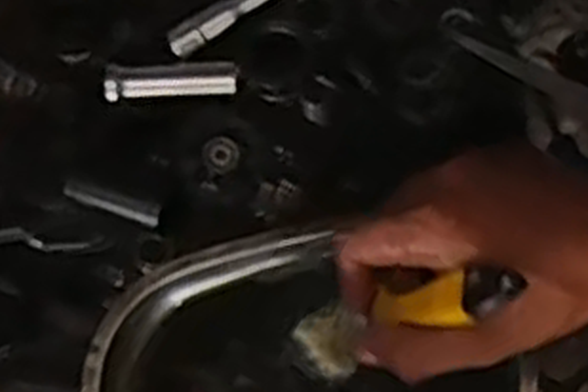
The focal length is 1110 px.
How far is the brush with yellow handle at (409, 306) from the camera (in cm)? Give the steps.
Opposite edges: (296, 361), (508, 272)
True size ~ 10.4 cm
Size in the image = sqrt((508 - 296)**2 + (361 - 272)**2) = 230 px
Depth = focal length * true size / size in the image = 1110 * 10.4 / 230 = 50.2 cm
